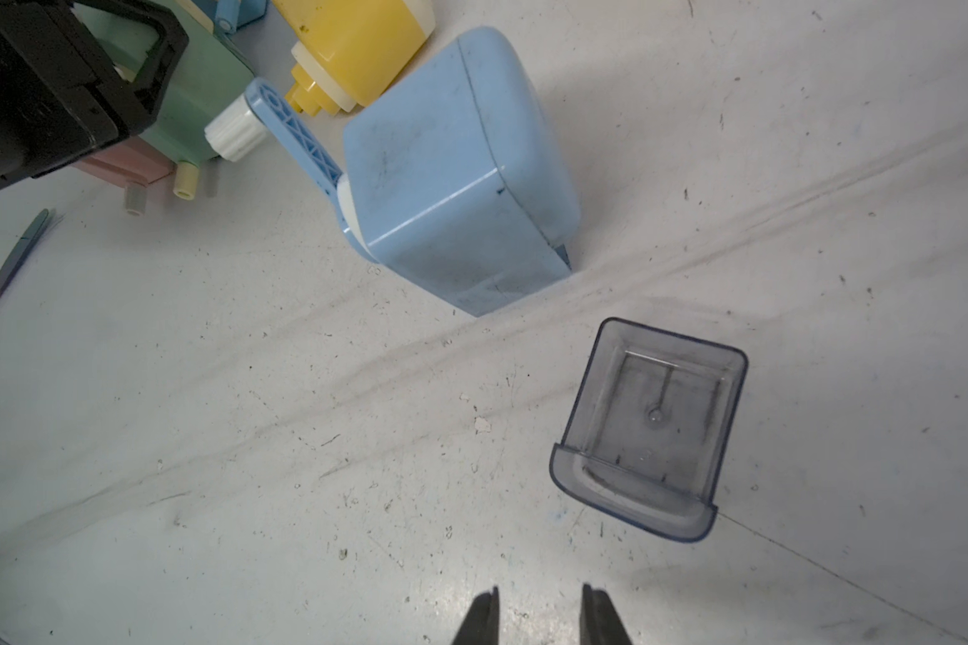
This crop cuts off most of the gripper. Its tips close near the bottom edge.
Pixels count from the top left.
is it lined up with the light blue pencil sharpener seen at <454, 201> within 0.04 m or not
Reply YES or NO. NO
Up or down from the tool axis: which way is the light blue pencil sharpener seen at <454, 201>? up
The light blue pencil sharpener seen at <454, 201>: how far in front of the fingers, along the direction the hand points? 7.0 cm
